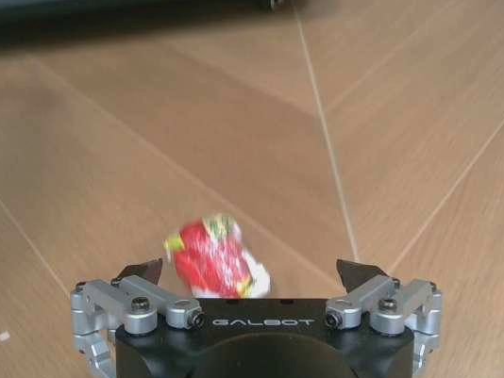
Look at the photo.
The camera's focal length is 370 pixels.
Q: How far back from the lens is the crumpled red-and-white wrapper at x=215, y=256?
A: 24.8 centimetres
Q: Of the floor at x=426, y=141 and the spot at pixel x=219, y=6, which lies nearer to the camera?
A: the floor at x=426, y=141
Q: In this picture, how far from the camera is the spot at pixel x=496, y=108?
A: 36.6 centimetres
